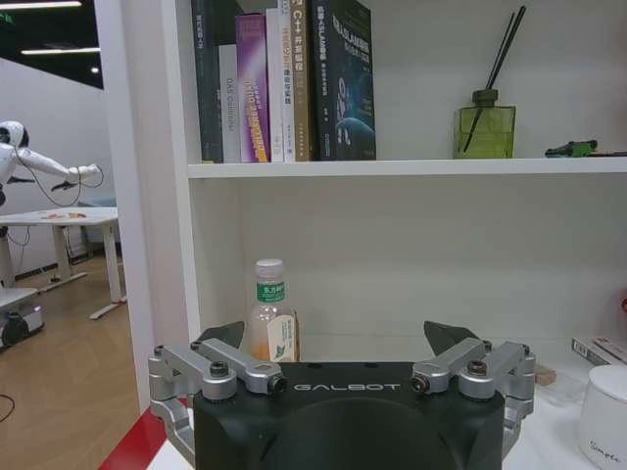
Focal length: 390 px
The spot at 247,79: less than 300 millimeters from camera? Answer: no
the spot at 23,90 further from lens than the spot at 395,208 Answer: yes
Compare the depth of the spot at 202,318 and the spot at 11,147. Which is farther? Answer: the spot at 11,147
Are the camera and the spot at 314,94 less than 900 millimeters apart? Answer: yes
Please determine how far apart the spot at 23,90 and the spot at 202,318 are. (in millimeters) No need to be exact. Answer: approximately 4732 millimeters
